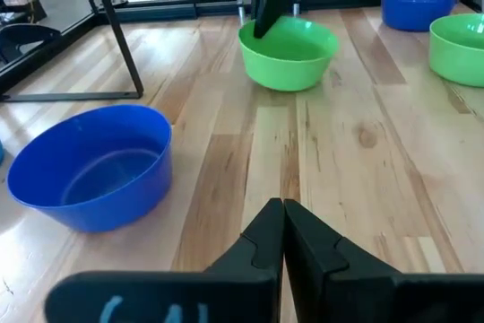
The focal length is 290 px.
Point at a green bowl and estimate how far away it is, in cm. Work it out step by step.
Location: (287, 52)
Endpoints: (242, 54), (332, 54)
Size in the image = 332 − 242 = 90 px
True size ≈ 10.2 cm
Depth = focal length × true size ÷ size in the image = 290 × 10.2 ÷ 90 = 32.9 cm
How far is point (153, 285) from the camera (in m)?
0.03
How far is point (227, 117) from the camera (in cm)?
31.1
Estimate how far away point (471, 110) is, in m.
0.29
